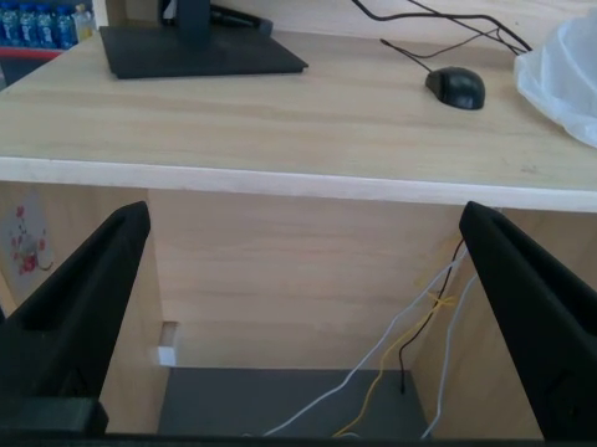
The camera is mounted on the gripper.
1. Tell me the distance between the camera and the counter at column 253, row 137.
~335 mm
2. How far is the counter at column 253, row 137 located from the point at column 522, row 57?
~342 mm
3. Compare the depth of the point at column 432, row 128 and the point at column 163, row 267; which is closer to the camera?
the point at column 432, row 128
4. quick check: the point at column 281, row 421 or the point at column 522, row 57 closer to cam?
the point at column 522, row 57
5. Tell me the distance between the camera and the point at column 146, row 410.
~878 mm
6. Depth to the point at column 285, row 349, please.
~1120 mm
